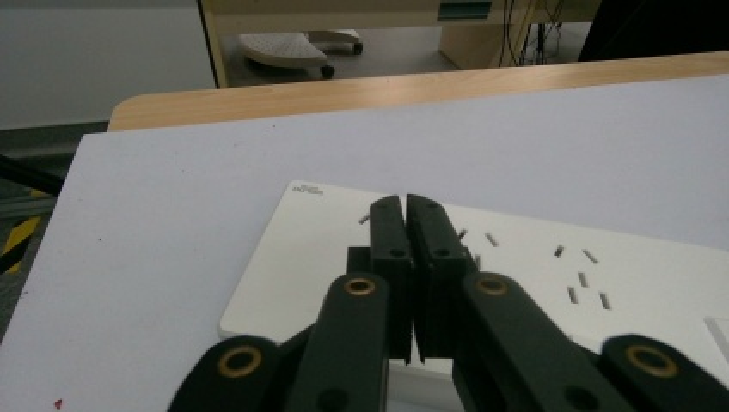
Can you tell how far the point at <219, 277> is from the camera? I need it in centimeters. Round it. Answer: 17 centimeters
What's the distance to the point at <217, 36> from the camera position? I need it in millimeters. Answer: 1168 millimeters
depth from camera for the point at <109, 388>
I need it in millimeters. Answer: 135 millimeters
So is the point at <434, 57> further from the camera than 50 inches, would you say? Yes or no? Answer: yes
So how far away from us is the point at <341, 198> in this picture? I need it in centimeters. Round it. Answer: 18 centimeters
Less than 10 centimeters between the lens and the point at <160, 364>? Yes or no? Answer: no
